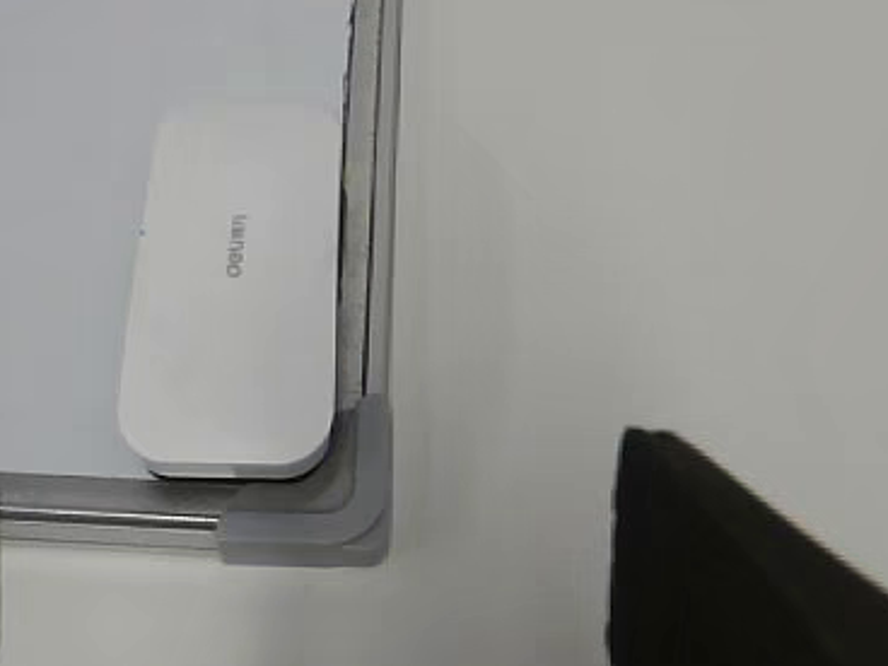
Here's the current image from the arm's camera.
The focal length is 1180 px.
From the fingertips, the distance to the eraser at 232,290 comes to twenty-four centimetres.
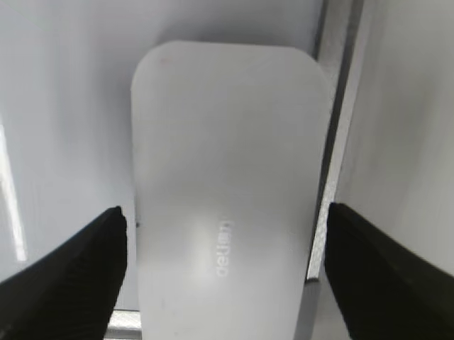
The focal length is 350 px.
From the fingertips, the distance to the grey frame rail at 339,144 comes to seven centimetres.
